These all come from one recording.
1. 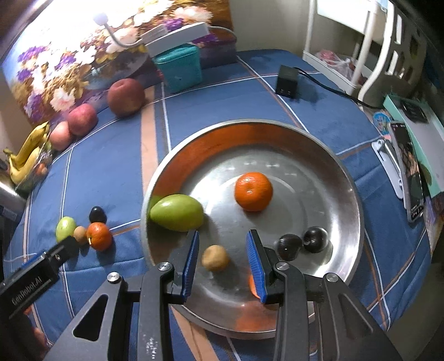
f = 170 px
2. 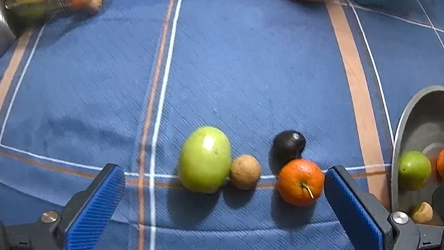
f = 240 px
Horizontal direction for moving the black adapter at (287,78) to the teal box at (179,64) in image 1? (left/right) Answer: Left.
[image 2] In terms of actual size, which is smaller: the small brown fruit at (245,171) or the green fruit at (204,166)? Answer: The small brown fruit.
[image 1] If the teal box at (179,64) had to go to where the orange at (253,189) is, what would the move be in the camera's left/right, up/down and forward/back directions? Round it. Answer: 10 cm to the right, then 22 cm down, then 8 cm back.
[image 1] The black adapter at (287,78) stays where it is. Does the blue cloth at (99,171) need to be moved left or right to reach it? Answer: Right.
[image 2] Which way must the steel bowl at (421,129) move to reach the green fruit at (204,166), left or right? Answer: Left.
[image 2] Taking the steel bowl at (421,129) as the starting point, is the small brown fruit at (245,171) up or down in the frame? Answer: Down.
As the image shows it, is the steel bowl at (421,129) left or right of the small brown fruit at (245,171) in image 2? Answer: Right.
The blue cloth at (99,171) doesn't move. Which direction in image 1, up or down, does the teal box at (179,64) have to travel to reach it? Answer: Down.
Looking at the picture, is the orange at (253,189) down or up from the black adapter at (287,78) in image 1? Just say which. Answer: Down.
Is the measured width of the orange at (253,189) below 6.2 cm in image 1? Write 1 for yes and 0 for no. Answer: 1
